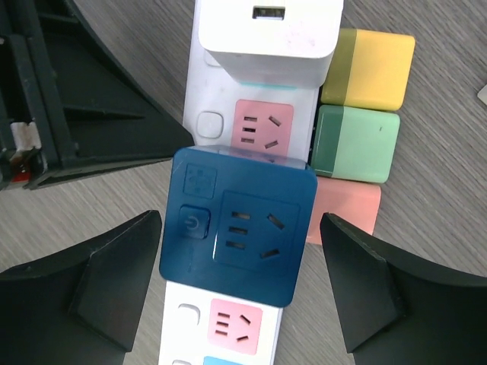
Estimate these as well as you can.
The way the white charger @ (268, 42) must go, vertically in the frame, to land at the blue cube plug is down.
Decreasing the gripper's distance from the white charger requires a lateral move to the right.
